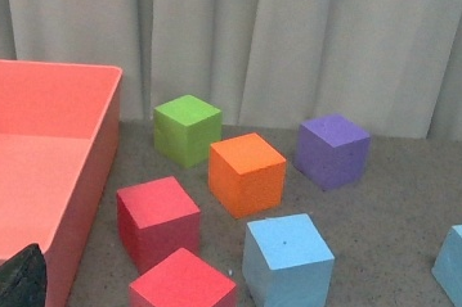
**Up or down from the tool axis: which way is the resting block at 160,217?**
Down.

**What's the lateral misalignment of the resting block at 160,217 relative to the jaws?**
53 mm left.

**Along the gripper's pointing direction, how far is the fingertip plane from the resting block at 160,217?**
294 mm.

